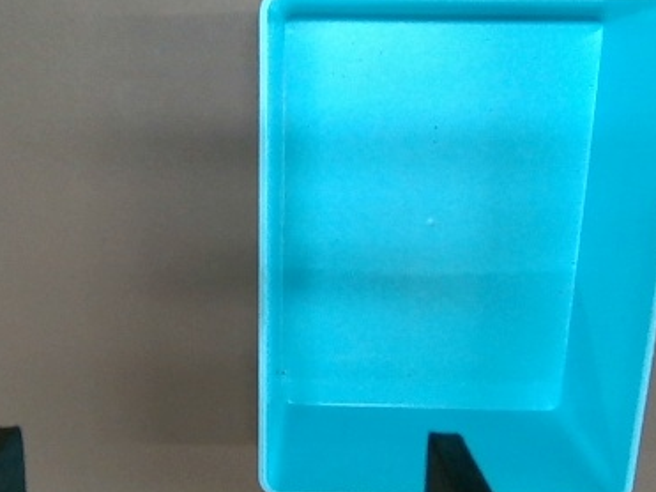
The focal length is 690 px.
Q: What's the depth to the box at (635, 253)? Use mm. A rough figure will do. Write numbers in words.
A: Four hundred forty-two millimetres
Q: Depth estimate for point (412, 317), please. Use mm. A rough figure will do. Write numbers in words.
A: Five hundred twenty-eight millimetres
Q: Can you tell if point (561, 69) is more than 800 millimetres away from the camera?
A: No
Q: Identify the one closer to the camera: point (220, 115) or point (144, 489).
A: Point (220, 115)
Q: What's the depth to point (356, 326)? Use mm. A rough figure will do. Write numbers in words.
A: Five hundred twenty-nine millimetres
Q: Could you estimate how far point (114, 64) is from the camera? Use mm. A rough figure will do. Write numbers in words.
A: Four hundred sixty-four millimetres
